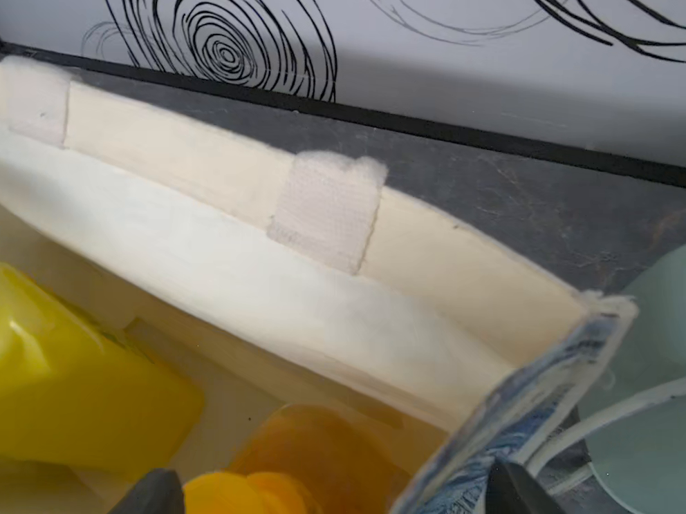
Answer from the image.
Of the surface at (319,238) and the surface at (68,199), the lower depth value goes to the surface at (319,238).
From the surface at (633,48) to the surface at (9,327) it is 46.8 cm.
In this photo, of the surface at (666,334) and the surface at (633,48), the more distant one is the surface at (633,48).
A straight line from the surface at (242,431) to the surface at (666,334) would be 30.3 cm long.
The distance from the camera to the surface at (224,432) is 39.2 cm.
